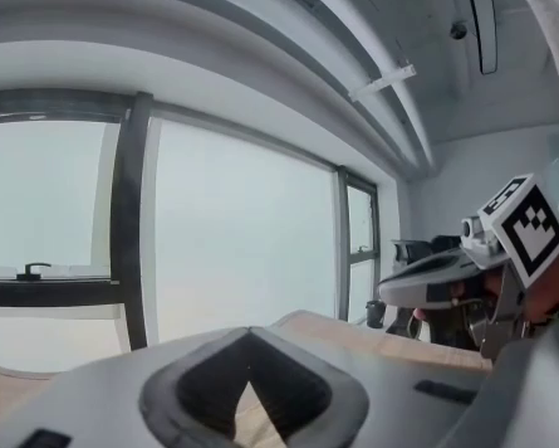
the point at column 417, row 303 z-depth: 158 mm
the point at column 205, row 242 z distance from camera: 917 mm
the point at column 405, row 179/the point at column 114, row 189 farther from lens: The point at column 405, row 179
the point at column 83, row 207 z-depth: 541 mm
